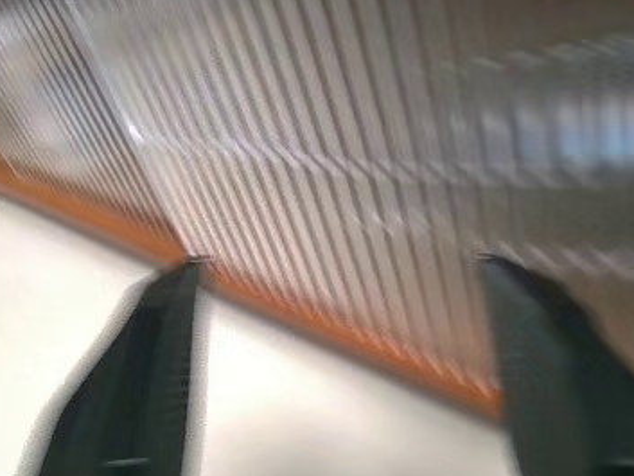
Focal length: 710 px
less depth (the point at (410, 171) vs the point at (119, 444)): The point at (119, 444)
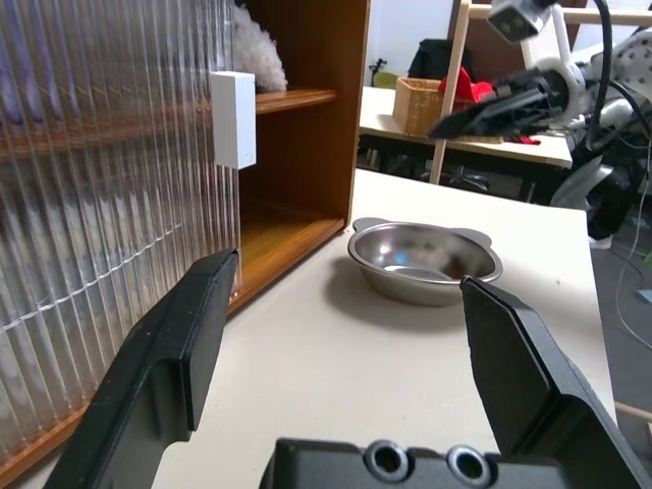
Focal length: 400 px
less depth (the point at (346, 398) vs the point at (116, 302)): The point at (116, 302)
